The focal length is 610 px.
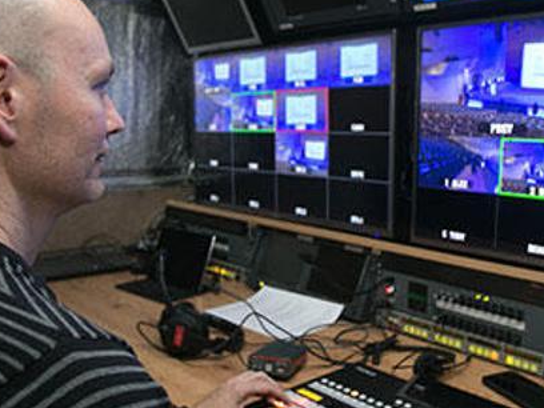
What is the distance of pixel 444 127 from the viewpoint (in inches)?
66.2

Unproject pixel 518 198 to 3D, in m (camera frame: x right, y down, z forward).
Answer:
(0.63, -0.02, 1.50)

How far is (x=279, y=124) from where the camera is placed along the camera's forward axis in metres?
2.25

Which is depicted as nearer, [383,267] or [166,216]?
[383,267]

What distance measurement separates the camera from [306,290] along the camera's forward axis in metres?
1.97

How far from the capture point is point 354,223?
199 centimetres

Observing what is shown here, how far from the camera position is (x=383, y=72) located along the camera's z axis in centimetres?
186

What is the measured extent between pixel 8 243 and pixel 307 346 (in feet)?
3.11

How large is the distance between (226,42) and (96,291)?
107 centimetres

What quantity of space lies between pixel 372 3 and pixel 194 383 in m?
1.21

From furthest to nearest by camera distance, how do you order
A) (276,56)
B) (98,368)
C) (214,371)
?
(276,56) → (214,371) → (98,368)

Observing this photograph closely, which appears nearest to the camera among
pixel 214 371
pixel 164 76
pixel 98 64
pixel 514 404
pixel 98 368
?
pixel 98 368

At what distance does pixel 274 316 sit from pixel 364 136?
627 mm

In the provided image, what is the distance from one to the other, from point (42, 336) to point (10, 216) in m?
0.23

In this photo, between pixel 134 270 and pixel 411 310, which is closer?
pixel 411 310

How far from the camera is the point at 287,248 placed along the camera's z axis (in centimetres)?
212

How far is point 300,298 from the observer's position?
6.39 ft

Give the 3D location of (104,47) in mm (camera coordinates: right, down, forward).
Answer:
(-223, -212, 895)

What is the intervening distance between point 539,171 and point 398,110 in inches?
20.5

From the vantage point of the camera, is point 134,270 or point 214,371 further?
point 134,270

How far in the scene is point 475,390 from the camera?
4.30 feet

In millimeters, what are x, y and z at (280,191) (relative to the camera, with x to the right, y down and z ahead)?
(38, -44, 2253)

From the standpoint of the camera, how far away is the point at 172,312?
1.64m
